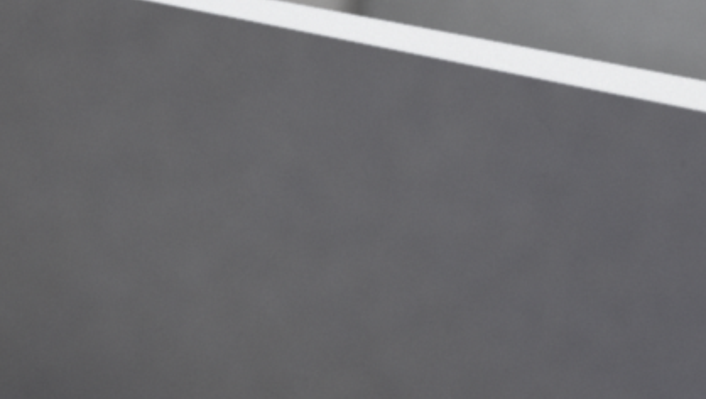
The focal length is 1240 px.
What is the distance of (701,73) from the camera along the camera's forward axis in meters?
0.508

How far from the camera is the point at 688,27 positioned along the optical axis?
504 mm

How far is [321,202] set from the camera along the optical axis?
25.5cm

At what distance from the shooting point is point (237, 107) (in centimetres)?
25.6

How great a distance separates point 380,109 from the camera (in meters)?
0.240
